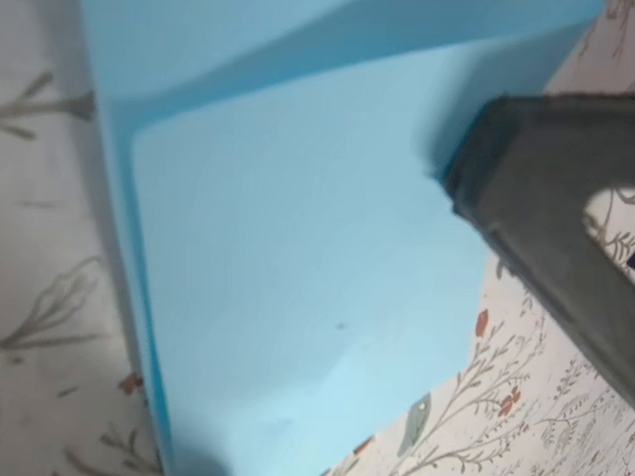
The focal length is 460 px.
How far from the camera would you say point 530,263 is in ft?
0.248

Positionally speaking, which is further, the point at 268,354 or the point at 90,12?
the point at 268,354

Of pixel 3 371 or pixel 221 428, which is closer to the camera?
pixel 3 371

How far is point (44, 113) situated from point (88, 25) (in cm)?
1.0

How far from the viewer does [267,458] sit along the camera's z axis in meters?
0.098

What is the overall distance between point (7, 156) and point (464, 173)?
6.2 centimetres

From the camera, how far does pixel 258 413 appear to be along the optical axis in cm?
9.0

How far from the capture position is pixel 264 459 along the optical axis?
97 millimetres

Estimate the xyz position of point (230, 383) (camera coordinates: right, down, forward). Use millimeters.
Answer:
(-16, 25, 82)

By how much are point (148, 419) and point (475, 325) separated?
0.104 m

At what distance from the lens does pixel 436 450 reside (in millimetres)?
166

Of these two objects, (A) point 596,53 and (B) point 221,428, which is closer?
(B) point 221,428

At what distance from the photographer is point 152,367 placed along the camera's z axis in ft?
0.228

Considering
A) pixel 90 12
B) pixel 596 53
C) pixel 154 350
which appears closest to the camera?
pixel 90 12

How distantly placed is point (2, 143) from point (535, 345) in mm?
190

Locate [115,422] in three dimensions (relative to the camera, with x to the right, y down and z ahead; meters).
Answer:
(-0.033, 0.028, 0.069)

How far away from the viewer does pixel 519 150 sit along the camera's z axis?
0.070 metres

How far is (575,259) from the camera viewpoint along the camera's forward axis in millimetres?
76

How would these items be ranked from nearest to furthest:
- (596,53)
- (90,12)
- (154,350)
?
(90,12) → (154,350) → (596,53)

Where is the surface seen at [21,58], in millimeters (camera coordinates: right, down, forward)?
(-32, -18, 45)

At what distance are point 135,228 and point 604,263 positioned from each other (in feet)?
0.218

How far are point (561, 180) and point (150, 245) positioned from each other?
5.7 centimetres

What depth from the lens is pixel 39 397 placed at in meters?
0.058
